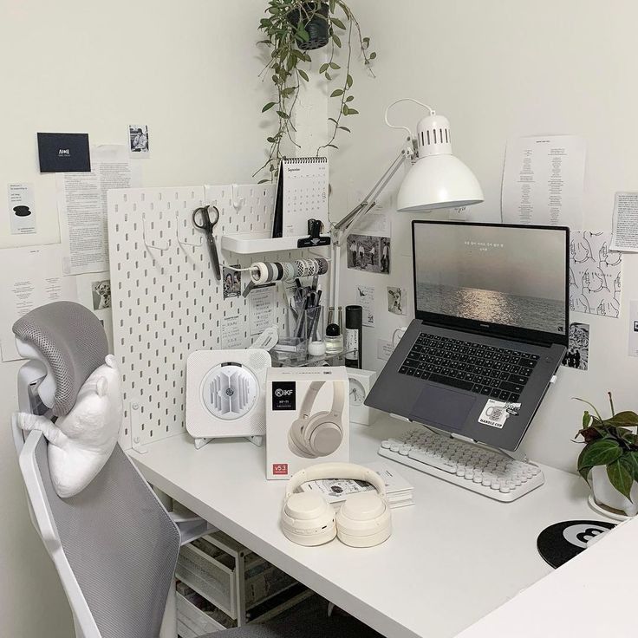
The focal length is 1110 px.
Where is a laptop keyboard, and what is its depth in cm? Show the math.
Position in the image: (470, 366)
Edges: (407, 355), (529, 376)
Size in the image = √((529 − 407)² + (376 − 355)²) = 124 px
Actual size ≈ 25.8 cm
Distance = focal length × actual size ÷ size in the image = 1110 × 25.8 ÷ 124 = 231.0 cm
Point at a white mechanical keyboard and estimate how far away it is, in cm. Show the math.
Position in the image: (464, 464)
Edges: (382, 441), (540, 485)
Size in the image = √((540 − 382)² + (485 − 441)²) = 164 px
Actual size ≈ 34.0 cm
Distance = focal length × actual size ÷ size in the image = 1110 × 34.0 ÷ 164 = 230.1 cm
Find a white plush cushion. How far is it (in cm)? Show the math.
Position in the image: (82, 431)
Edges: (56, 491), (113, 358)
Size in the image = √((113 − 56)² + (491 − 358)²) = 145 px
Actual size ≈ 24.5 cm
Distance = focal length × actual size ÷ size in the image = 1110 × 24.5 ÷ 145 = 187.6 cm
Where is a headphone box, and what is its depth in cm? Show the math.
Position in the image: (306, 418)
Edges: (289, 478), (318, 367)
Size in the image = √((318 − 289)² + (478 − 367)²) = 115 px
Actual size ≈ 23.6 cm
Distance = focal length × actual size ÷ size in the image = 1110 × 23.6 ÷ 115 = 227.8 cm
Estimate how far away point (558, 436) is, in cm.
234.5
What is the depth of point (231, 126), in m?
2.656
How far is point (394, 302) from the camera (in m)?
2.667
